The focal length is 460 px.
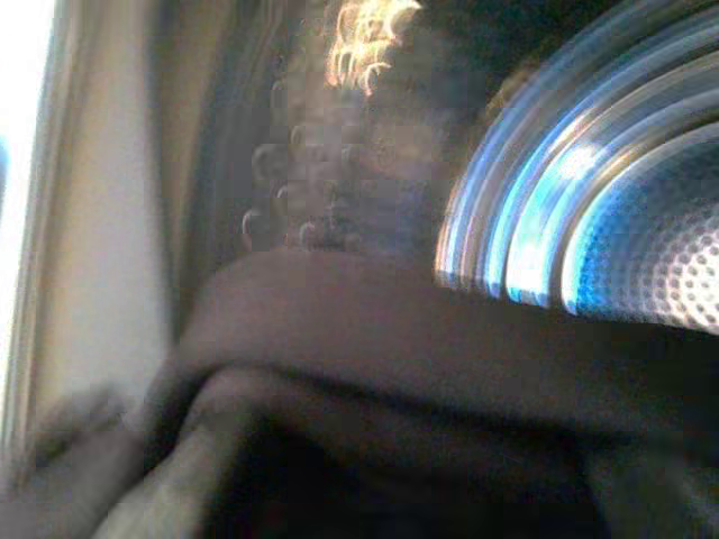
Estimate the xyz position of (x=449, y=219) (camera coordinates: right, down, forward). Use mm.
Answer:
(102, -53, 519)

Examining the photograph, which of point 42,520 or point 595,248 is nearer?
point 42,520

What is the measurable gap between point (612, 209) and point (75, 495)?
0.53 m

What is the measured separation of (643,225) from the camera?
470 millimetres

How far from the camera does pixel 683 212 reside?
0.44 metres

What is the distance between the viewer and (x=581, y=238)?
1.635 feet

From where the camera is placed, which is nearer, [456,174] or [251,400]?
[251,400]

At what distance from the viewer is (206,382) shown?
0.08 metres

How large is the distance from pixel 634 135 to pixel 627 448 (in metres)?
0.49

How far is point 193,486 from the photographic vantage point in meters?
0.06

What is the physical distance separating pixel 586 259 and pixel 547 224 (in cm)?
5.7

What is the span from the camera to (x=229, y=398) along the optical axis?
0.240 feet

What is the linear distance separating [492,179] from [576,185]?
8.9 centimetres

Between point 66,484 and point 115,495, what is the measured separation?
0.01 metres

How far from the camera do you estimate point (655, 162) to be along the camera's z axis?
18.03 inches

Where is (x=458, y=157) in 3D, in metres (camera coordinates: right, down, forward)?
(0.111, -0.121, 0.509)

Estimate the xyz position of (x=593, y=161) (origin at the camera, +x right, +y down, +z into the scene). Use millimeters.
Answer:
(247, -111, 480)

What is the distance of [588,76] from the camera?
46.3cm

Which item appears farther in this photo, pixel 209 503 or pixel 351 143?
pixel 351 143

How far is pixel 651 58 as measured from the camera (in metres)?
0.44

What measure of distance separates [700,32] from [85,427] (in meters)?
0.55
